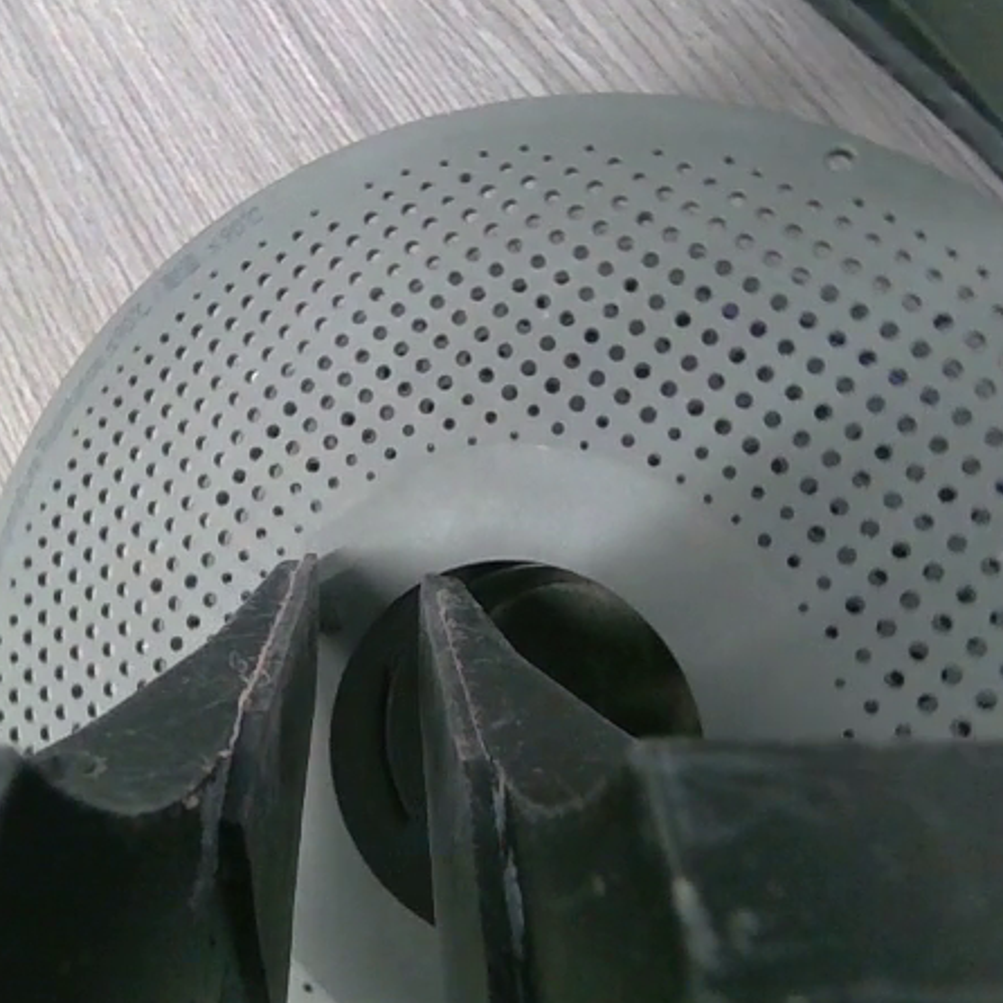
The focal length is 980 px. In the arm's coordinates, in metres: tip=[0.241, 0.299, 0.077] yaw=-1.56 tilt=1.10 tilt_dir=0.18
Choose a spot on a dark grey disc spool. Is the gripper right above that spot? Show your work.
Dark grey disc spool: at (642, 342)
Going straight down, the gripper lands at: (365, 589)
Gap right in the image ~ 0.043 m
Gap up in the image ~ 0.033 m
Image right, in the arm's axes = (cos(yaw), sin(yaw)) = (cos(-1.56), sin(-1.56)) = (0.011, -1.000)
Image up, in the arm's axes = (-sin(yaw), cos(yaw)) = (1.000, 0.011)
Move = gap right * image right + gap up * image up = 0.043 * (0.011, -1.000) + 0.033 * (1.000, 0.011) = (0.033, -0.043) m
Target = tip + move = (0.241, 0.299) + (0.033, -0.043) = (0.274, 0.256) m
Distance to move = sqrt(0.033**2 + (-0.043)**2) = 0.054 m
Lined up (within 0.02 m)? 0.054 >= 0.02, so no
